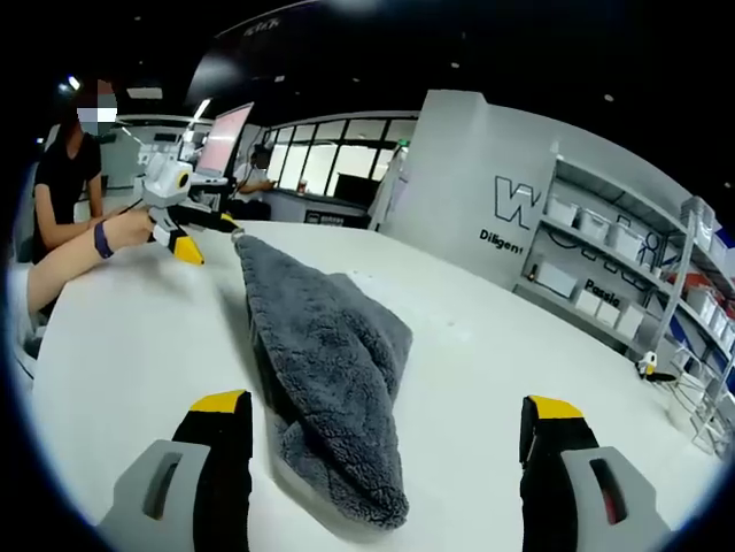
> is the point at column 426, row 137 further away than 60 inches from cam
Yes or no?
Yes.
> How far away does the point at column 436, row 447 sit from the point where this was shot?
Looks like 6.6 inches.
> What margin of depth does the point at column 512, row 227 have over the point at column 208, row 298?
75.4 inches behind.
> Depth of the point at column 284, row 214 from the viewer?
91.6 inches.
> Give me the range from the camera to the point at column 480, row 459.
The depth is 6.2 inches.
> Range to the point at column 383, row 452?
Maybe 4.5 inches.
